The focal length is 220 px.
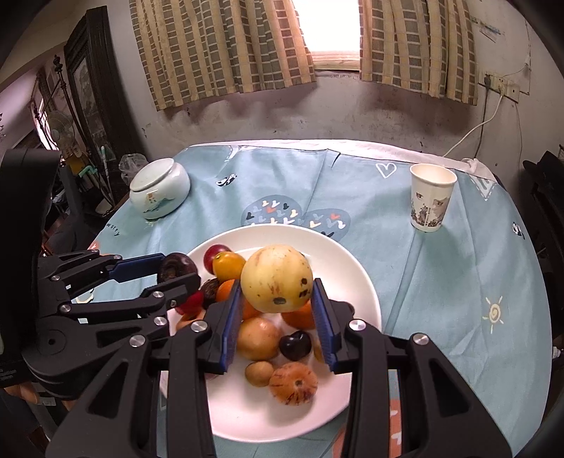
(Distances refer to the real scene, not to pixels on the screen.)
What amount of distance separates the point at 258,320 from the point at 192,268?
81mm

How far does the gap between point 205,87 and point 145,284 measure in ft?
3.229

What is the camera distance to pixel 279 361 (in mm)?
187

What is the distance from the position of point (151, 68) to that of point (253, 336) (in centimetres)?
131.5

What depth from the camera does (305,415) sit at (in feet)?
0.451

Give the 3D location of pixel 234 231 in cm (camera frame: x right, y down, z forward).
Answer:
(-6.1, 0.2, 28.9)

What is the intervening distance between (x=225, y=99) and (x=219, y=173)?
70.7 centimetres

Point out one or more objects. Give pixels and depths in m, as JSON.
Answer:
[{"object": "pale yellow round fruit", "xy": [276, 278], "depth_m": 0.100}, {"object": "plate", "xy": [353, 267], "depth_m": 0.224}]

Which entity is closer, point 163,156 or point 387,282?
point 387,282

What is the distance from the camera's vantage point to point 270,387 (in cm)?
14.9

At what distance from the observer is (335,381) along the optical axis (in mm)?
159

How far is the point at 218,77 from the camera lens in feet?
2.373

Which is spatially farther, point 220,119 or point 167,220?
point 220,119

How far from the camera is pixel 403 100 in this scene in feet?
2.155

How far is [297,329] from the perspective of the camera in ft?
0.686

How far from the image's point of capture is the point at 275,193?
0.377 m

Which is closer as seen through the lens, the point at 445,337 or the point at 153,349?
the point at 153,349

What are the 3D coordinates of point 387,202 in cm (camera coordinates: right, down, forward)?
(17.3, -4.4, 31.4)
